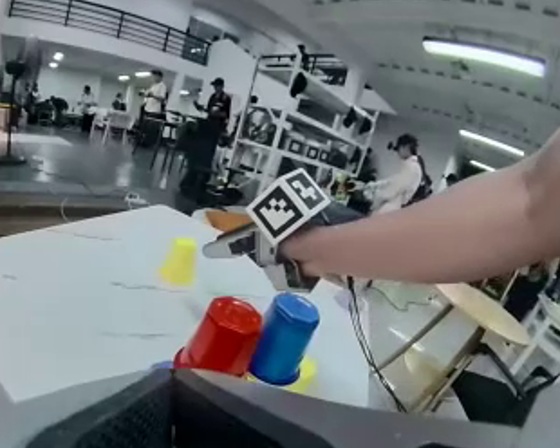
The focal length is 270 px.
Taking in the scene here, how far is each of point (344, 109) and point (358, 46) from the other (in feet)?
3.914

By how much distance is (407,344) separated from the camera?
1.558m

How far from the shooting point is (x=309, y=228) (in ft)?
1.250

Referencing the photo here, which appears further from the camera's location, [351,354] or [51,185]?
[51,185]

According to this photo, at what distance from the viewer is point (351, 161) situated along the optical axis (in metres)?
4.169

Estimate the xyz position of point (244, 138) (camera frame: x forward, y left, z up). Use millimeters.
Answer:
(3185, 374, 1012)

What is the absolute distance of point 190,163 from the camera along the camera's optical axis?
2.675 meters

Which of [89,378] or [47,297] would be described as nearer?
[89,378]

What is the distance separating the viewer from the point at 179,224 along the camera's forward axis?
0.764m

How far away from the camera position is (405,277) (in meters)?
0.350

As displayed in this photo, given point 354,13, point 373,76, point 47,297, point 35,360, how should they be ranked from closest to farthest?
point 35,360 < point 47,297 < point 354,13 < point 373,76

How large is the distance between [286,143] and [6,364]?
3.289 metres

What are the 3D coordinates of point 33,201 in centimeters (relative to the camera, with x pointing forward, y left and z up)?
(155.1, 189.4, 21.3)

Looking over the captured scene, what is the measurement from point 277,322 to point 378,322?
2457 millimetres

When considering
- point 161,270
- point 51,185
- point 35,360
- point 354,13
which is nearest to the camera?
point 35,360

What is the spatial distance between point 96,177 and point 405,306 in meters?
3.668

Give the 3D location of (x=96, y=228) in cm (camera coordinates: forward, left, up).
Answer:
(54.5, 42.6, -0.8)

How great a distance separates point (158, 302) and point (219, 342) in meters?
0.262

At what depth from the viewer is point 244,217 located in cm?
268.3

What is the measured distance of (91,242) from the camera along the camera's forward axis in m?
0.480

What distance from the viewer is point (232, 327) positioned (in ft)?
0.670

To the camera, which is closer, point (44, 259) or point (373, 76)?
point (44, 259)

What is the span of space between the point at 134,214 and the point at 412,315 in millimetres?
2972
